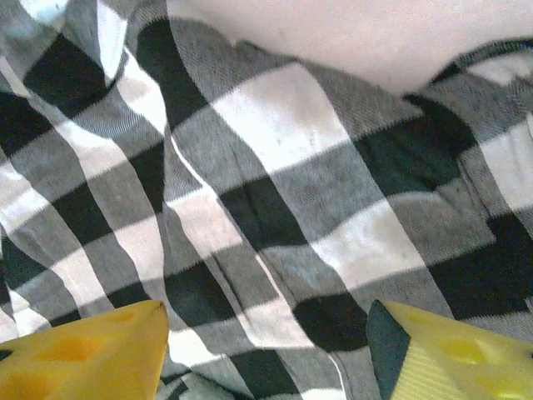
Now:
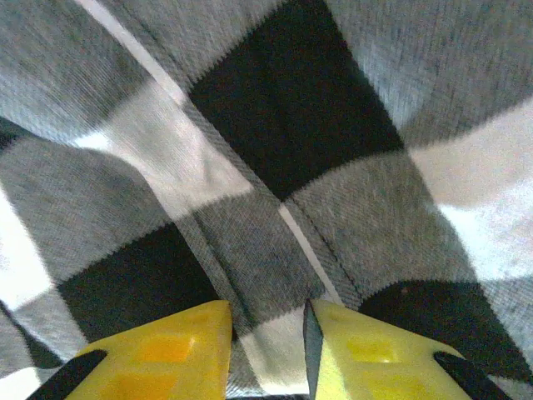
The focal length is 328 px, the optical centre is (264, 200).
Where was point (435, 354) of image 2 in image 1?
on the gripper
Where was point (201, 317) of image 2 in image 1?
on the gripper
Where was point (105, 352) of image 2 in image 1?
on the gripper
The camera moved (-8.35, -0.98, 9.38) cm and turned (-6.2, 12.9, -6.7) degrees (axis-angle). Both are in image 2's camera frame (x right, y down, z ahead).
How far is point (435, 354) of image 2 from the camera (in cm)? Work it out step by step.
In image 1: it moves with the camera, so can't triangulate
Estimated depth ≈ 6.2 cm
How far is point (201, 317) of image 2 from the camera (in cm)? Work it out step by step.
In image 1: it moves with the camera, so can't triangulate
Estimated depth ≈ 7.9 cm
